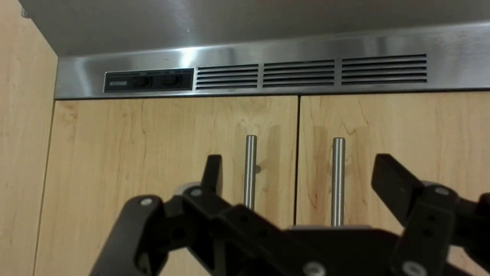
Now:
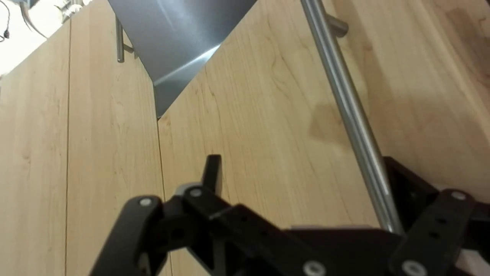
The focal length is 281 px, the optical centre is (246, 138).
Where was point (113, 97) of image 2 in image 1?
[14, 48]
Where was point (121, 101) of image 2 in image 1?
[22, 58]
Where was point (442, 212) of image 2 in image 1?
on the gripper
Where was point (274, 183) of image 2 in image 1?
hidden
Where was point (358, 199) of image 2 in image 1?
hidden
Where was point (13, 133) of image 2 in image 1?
out of view
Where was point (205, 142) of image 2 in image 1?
[92, 145]
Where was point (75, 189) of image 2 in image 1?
out of view
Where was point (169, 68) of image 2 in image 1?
[75, 51]
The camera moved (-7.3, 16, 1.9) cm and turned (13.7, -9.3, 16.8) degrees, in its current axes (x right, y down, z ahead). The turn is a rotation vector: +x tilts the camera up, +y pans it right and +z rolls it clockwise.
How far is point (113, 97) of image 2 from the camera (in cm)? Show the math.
In image 1: (14, 48)
Lens distortion: small
With the camera's turn undone = (14, 48) rotated by (-13.7, 9.3, -16.8) degrees = (81, 178)
Parallax in y = 178 - 97 = 81 px
Pixels from centre = 178 - 138 = 40 px
Depth = (focal length * move down - pixels from centre * move ahead) / parallax = (281 * 16 - 40 * 1.9) / 81 = (4496 - 76) / 81 = 4420 / 81 = 54.6 cm
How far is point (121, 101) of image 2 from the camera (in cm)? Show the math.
In image 1: (22, 58)
Lens distortion: small
With the camera's turn undone = (22, 58) rotated by (-13.7, 9.3, -16.8) degrees = (88, 184)
Parallax in y = 184 - 101 = 83 px
Pixels from centre = 184 - 138 = 46 px
Depth = (focal length * move down - pixels from centre * move ahead) / parallax = (281 * 16 - 46 * 1.9) / 83 = (4496 - 87.4) / 83 = 4408.6 / 83 = 53.1 cm
